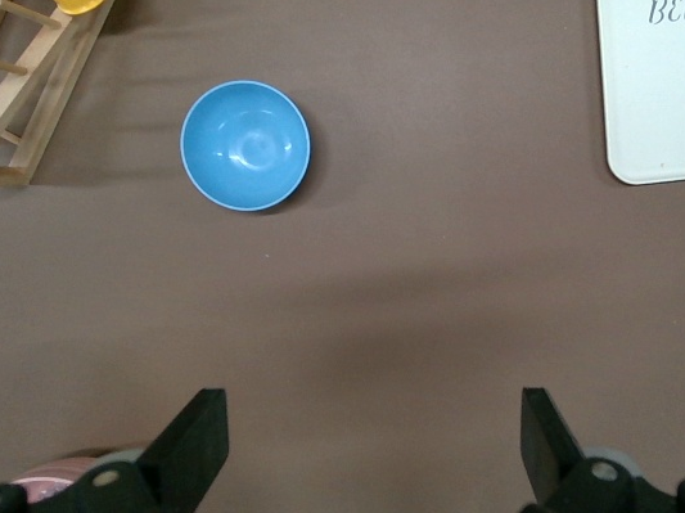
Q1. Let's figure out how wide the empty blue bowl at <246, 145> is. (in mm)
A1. I'd say 133 mm.

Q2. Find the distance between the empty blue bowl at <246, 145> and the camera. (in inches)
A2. 21.9 in, roughly.

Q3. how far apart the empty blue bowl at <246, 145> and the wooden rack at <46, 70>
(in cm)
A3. It comes to 23.5 cm.

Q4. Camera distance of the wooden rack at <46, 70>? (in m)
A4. It's about 0.547 m away.

